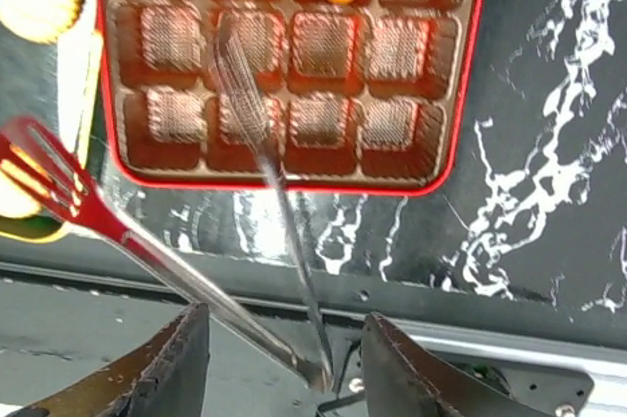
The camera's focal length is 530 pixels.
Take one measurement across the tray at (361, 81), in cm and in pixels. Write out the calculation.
Physical span ≈ 18.2 cm
Edge pixels: (106, 61), (469, 61)
Apparent span = 469 - 106 = 363 px
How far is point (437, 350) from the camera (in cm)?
40.6
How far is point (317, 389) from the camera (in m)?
0.416
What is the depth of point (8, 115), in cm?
32.1
